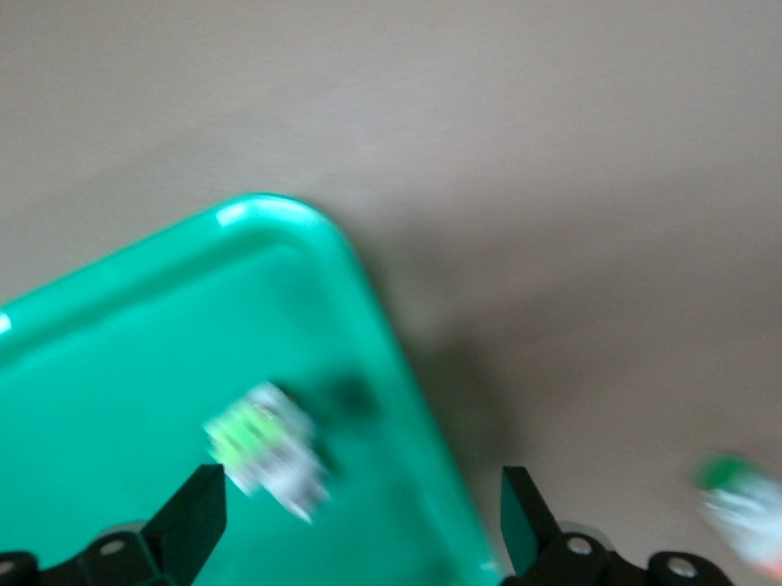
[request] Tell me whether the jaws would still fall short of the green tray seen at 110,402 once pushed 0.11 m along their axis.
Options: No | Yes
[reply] No
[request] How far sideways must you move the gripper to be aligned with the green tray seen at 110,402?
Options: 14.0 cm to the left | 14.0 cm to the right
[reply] 14.0 cm to the left
